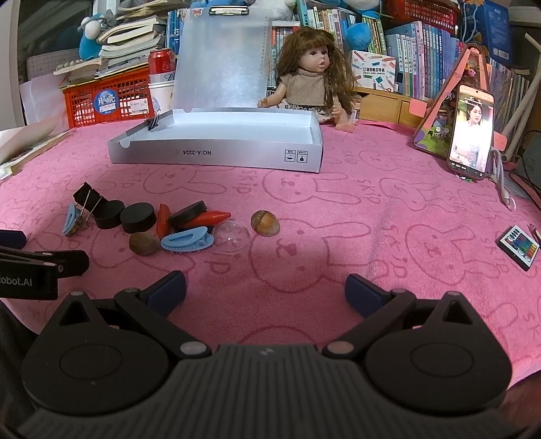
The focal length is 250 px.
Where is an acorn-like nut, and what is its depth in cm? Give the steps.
Position in the image: (265, 222)
Edge pixels: (254, 213), (276, 234)
Span in pixels = √((276 - 254)² + (234 - 213)²) = 30 px
Real span ≈ 2.4 cm
Distance from the camera = focal length · real span / span in pixels = 250 · 2.4 / 30 = 20.0 cm
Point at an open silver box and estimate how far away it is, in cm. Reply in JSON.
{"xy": [216, 155], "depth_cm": 30.2}
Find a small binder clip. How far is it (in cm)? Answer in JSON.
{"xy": [154, 123], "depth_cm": 42.5}
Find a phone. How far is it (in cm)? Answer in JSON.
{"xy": [469, 132], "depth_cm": 31.6}
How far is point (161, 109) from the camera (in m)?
0.547
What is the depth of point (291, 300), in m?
0.152
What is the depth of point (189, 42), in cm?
50.4
